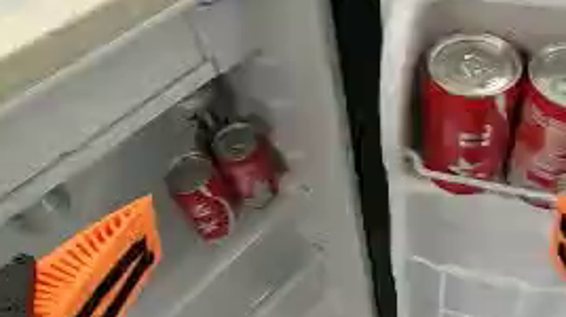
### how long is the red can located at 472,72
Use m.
0.088 metres

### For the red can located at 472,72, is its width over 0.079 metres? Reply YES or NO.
NO

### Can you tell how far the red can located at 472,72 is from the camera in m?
0.289 metres

